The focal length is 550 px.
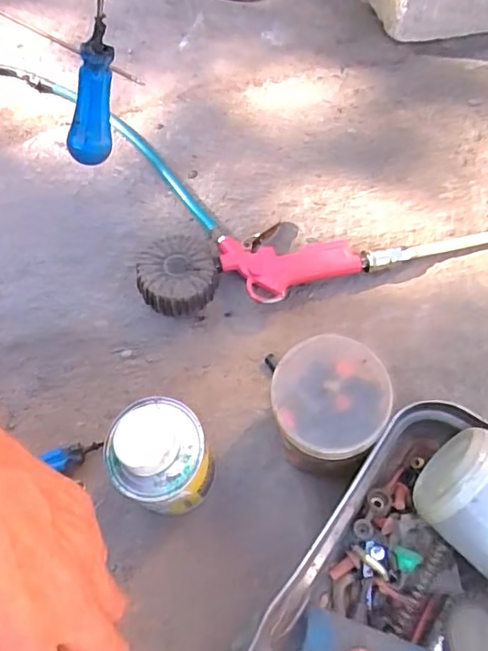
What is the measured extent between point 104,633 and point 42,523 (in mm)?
62

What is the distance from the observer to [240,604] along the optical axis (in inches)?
16.36

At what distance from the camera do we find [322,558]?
37.5 cm

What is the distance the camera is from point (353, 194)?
54.5 centimetres

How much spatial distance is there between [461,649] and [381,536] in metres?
0.076

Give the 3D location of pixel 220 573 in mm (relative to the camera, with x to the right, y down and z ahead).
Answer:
(-17, 179, 426)

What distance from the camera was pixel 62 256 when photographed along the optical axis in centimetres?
52.6

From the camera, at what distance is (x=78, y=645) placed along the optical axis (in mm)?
263

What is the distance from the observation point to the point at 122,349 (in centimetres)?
49.8

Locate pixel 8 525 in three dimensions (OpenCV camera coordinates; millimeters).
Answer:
(-99, 83, 245)

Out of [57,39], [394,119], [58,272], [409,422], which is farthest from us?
[57,39]

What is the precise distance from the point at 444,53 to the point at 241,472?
1.775 feet

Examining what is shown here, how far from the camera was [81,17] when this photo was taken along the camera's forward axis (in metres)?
0.661

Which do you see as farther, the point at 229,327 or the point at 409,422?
the point at 229,327

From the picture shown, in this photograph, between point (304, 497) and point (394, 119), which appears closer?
point (304, 497)

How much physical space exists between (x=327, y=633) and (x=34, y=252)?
398 millimetres

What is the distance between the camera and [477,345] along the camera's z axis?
1.582 feet

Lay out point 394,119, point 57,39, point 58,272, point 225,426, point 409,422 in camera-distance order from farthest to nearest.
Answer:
1. point 57,39
2. point 394,119
3. point 58,272
4. point 225,426
5. point 409,422

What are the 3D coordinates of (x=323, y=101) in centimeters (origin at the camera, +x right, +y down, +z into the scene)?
(9.0, -25.2, 59.1)

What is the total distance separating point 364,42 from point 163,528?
572mm

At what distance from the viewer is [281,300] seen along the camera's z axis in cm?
50.8

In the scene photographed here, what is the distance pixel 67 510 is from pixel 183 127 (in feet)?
1.438

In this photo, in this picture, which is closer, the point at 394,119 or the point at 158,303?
the point at 158,303
